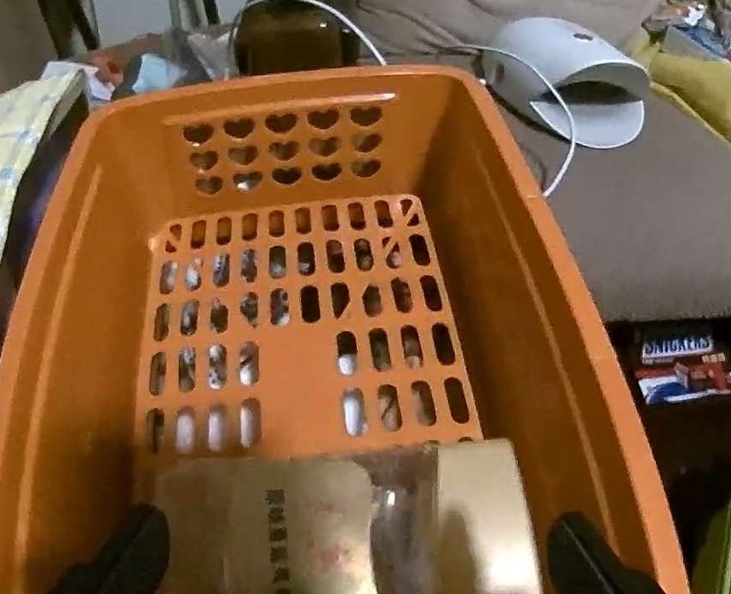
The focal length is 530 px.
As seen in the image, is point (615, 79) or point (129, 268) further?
point (615, 79)

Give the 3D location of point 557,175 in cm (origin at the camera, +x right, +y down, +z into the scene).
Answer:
(19.1, -12.6, 49.3)

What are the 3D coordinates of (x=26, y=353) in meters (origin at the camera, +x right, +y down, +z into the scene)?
(-0.136, 0.019, 0.179)

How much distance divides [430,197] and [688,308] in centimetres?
35.6

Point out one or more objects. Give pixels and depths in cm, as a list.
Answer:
- beige box [490,558]: 14.6 cm
- orange perforated basket [54,328]: 20.1 cm
- gold packet [309,550]: 14.6 cm
- brown sofa [668,199]: 49.3 cm

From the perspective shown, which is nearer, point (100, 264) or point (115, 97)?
point (100, 264)

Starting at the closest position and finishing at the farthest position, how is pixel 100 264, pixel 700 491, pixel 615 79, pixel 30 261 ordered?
pixel 30 261
pixel 100 264
pixel 615 79
pixel 700 491

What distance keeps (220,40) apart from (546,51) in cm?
43.8

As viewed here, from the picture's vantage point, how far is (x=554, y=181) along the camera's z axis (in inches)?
19.19

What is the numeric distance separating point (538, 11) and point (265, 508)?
758 mm

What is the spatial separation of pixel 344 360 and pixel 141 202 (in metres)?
0.179

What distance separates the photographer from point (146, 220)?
0.334 meters

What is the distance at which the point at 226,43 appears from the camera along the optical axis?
2.159 ft

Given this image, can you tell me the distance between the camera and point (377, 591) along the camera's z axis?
14.1 centimetres

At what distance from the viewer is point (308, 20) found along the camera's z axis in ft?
1.198

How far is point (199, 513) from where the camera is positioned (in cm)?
15.2

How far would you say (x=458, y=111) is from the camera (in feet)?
0.979

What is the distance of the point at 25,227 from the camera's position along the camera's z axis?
0.261 meters
